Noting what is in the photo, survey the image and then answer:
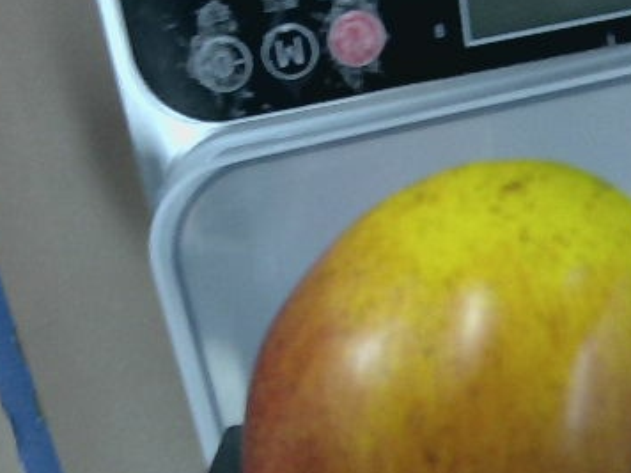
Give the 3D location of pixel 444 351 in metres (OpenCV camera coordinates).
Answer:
(0.018, 0.016, 0.117)

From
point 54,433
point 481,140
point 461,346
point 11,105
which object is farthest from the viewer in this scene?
point 54,433

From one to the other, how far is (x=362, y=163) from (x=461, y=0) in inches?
1.66

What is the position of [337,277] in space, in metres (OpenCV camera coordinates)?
(0.004, 0.006, 0.130)

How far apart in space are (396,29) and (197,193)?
0.057 m

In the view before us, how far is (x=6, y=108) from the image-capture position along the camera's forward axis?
20.2 centimetres

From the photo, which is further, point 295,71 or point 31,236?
point 31,236

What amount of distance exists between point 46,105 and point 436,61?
94 millimetres

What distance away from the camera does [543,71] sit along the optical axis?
0.183 metres

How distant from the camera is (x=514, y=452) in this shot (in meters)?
0.116

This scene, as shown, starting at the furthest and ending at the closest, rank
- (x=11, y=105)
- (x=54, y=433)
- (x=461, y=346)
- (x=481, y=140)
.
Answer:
1. (x=54, y=433)
2. (x=11, y=105)
3. (x=481, y=140)
4. (x=461, y=346)

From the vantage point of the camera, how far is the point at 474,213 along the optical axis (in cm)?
12.8

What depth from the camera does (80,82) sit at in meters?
0.201

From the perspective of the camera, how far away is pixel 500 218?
0.127 m

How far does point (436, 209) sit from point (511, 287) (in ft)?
0.060

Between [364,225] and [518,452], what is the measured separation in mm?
43

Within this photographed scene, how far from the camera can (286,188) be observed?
181 millimetres

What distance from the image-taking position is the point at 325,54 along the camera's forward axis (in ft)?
0.597

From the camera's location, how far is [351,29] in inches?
7.11

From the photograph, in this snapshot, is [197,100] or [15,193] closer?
[197,100]

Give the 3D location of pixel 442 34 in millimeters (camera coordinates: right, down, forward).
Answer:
(28, -45, 181)

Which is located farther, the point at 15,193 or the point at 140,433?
the point at 140,433
